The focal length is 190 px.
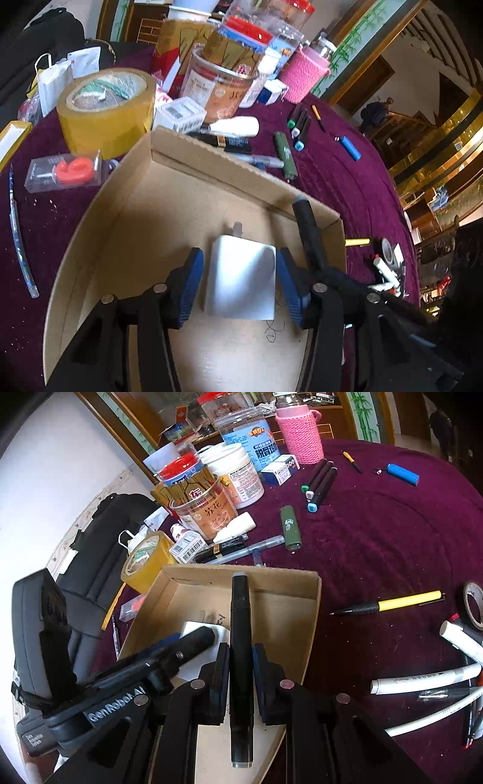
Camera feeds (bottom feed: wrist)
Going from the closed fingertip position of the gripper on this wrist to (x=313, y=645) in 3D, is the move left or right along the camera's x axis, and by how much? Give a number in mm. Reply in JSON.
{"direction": "right", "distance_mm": 65}

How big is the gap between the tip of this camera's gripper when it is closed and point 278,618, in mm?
59

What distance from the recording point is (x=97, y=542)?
876 mm

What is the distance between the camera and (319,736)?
0.049 metres

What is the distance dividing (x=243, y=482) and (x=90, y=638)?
1.085 metres

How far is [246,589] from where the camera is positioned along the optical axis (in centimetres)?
15.1

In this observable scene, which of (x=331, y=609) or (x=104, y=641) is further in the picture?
(x=104, y=641)

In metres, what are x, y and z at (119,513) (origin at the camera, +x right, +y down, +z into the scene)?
(-0.823, -0.602, 0.991)

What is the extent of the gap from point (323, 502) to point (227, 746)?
0.330 m

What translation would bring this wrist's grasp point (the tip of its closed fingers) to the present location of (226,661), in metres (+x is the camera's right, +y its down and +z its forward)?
(-0.008, 0.000, -0.024)

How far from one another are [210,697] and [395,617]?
168mm

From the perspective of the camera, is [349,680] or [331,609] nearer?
[349,680]

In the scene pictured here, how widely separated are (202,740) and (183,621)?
0.143 metres

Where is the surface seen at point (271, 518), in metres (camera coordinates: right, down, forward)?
(0.049, -0.120, 0.255)

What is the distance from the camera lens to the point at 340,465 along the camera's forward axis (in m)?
0.267

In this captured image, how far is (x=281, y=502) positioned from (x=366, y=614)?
21.8 cm

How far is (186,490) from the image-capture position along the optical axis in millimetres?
206

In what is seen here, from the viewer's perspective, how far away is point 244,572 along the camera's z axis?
0.562 ft

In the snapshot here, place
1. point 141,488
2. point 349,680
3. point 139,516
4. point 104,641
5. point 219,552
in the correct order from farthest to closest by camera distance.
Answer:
point 141,488
point 139,516
point 104,641
point 219,552
point 349,680

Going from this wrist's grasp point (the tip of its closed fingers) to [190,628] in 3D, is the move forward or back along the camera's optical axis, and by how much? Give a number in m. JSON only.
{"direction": "forward", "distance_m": 0.047}

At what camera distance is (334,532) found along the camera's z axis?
0.198m

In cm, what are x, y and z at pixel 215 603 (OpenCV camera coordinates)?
(-2.7, 0.5, 21.4)

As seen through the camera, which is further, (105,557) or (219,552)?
(105,557)

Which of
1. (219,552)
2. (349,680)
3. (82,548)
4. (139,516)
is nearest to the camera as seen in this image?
(349,680)

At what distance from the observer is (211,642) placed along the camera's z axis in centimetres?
15.2

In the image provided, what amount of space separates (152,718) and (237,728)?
5.5 centimetres

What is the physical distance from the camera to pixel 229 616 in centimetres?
19.7
